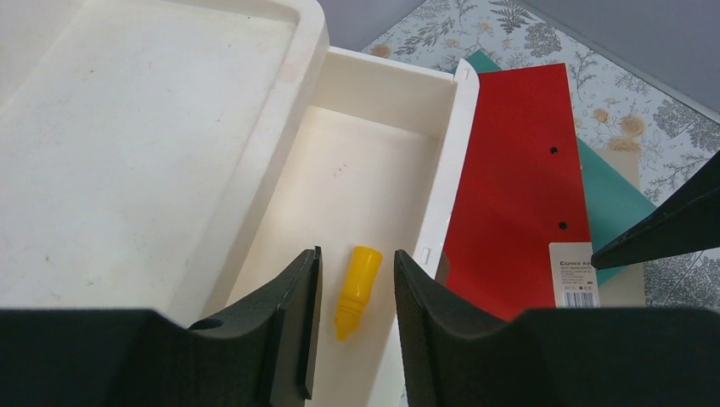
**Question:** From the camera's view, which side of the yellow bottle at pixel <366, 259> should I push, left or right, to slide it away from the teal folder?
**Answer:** right

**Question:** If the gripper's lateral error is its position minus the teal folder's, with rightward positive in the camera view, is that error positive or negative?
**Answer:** negative

